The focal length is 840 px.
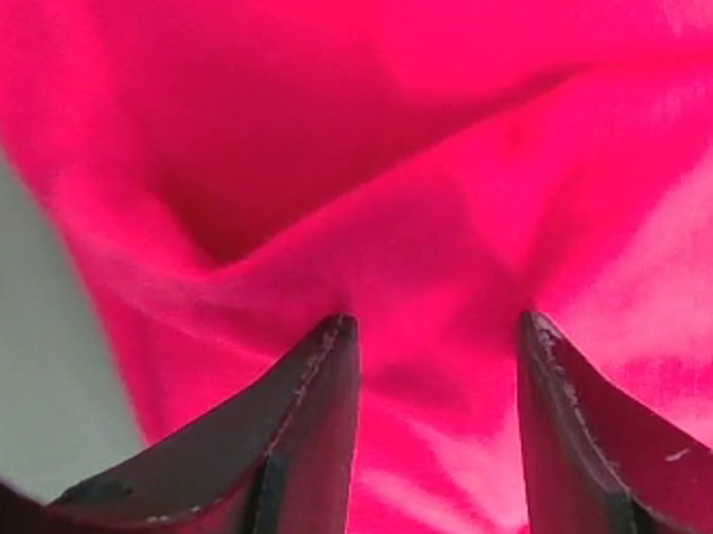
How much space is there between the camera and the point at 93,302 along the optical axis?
6.20 inches

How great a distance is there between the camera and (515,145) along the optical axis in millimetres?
134

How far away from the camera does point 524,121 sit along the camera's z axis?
0.437 feet

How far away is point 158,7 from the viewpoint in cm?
13.1

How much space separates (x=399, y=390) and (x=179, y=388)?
43mm

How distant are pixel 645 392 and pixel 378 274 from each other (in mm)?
59

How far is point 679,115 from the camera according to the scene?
0.130m

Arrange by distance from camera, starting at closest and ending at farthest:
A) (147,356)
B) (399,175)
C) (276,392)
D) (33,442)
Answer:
(276,392), (399,175), (147,356), (33,442)

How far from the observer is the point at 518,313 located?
0.150m

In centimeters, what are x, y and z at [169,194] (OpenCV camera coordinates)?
(-3.2, -1.3, 14.7)

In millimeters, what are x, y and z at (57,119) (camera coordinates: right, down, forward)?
(-47, -24, 137)

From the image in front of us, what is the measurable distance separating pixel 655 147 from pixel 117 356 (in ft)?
0.346

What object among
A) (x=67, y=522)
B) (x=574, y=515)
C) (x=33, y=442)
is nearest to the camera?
(x=67, y=522)

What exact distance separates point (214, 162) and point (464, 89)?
4.4 cm

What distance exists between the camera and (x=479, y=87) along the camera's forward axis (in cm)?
13.4

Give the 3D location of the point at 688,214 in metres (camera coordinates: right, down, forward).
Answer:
(0.056, -0.009, 0.138)

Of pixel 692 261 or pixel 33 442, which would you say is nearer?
pixel 692 261

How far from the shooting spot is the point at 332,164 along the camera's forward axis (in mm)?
144

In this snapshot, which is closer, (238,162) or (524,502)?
(238,162)

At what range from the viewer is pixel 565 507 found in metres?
0.084

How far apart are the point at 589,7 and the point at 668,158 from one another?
28mm

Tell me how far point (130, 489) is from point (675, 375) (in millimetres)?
115

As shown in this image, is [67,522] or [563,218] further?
[563,218]
